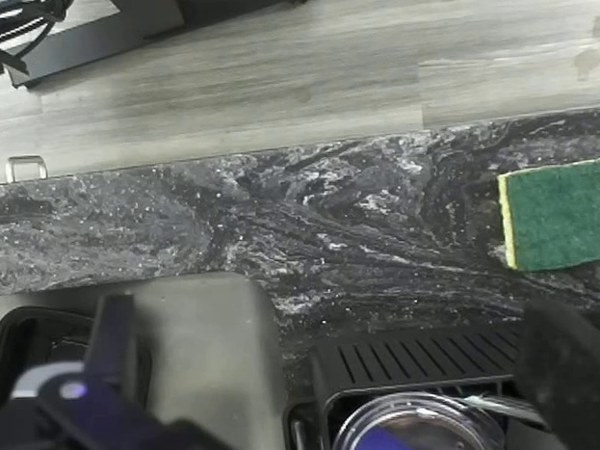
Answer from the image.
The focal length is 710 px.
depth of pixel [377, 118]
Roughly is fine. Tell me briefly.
The z-distance from the camera to pixel [377, 118] is 5 ft.
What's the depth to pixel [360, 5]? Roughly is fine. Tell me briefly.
The camera sees pixel [360, 5] at a depth of 5 ft.
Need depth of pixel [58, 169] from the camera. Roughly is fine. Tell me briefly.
Measured from the camera, pixel [58, 169] is 5 ft away.
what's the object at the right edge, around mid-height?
It's a green and yellow scouring sponge.
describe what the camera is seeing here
A view down over a dark marbled countertop with a sink holding a black container at lower left, a black slotted rack with a clear round dish in it at the bottom, a green scouring pad at right, and a wood-look floor beyond.
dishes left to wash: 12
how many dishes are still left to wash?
12 dishes
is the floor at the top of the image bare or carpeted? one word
Bare
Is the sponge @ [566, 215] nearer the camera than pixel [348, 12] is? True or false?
True
